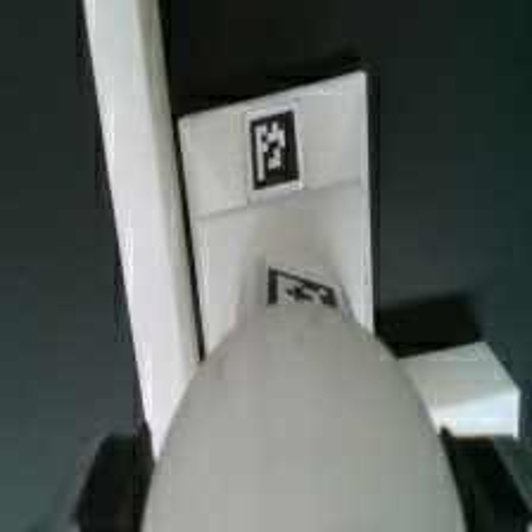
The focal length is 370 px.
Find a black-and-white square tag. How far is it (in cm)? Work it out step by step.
Position in the image: (271, 134)
Edges: (248, 152), (301, 150)
Span in pixels = sqrt((301 - 248)**2 + (152 - 150)**2) = 53 px
True span ~ 2.3 cm
Distance = focal length * true span / span in pixels = 370 * 2.3 / 53 = 16.1 cm
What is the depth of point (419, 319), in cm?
19.7
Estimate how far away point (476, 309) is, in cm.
19.7
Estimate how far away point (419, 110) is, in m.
0.18
